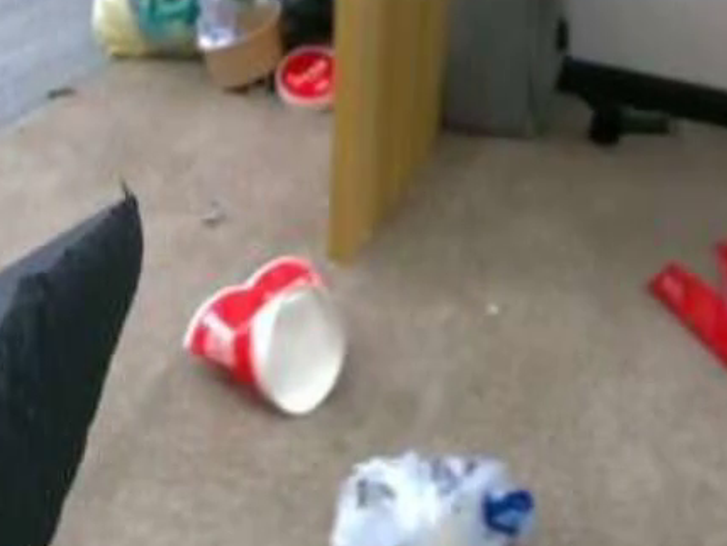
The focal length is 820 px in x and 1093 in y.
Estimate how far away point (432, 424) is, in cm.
76.5
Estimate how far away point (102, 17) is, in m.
1.433
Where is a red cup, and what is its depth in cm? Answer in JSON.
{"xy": [271, 331], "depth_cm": 73.5}
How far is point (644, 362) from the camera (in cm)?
86.5
